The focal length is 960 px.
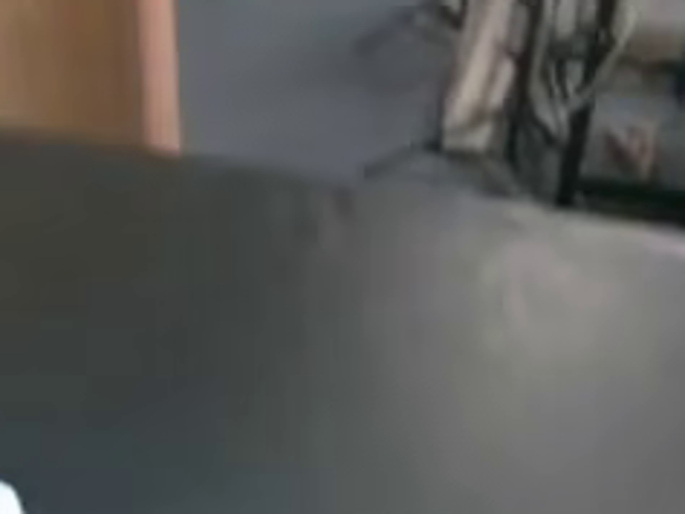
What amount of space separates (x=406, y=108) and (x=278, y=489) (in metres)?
2.67

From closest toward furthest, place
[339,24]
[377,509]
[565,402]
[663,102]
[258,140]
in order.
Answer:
[377,509], [565,402], [258,140], [663,102], [339,24]

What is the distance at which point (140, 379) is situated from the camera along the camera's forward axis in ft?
1.30

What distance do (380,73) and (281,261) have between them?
2772 millimetres

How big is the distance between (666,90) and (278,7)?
144.8 cm

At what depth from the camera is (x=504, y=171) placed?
2.50m

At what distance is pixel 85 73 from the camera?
6.623 feet

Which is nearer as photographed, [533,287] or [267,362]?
[267,362]

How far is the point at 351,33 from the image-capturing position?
3.51m

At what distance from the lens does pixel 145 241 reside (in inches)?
19.42

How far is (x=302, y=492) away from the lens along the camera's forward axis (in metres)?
0.35

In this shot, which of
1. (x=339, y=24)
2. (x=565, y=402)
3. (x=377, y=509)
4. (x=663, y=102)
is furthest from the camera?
(x=339, y=24)

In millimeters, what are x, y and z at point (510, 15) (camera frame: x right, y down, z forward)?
(408, -581, 2409)

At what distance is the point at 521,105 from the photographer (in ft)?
7.36

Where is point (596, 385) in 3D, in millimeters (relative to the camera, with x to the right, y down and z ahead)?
(112, 57, 417)

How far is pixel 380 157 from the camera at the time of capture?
8.606ft

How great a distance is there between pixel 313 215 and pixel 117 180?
11.6cm

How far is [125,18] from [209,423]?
5.737 feet

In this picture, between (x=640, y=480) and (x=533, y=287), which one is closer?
(x=640, y=480)

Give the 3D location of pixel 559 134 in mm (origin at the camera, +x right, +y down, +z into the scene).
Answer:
(507, -281, 2287)

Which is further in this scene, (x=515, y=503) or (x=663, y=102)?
(x=663, y=102)

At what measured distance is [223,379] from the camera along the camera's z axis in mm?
401

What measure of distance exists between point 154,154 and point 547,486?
32.8cm
